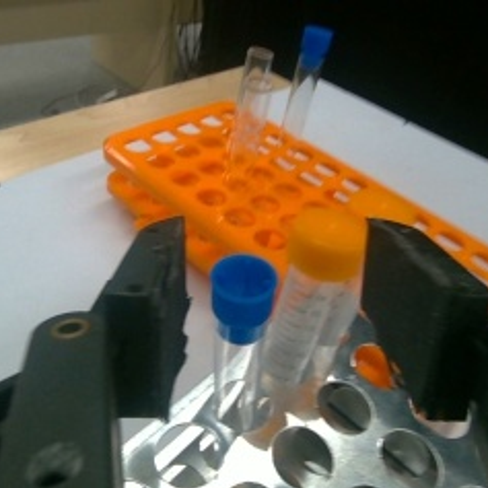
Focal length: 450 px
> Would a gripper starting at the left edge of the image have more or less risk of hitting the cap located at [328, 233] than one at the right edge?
less
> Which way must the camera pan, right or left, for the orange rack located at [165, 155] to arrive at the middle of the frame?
left
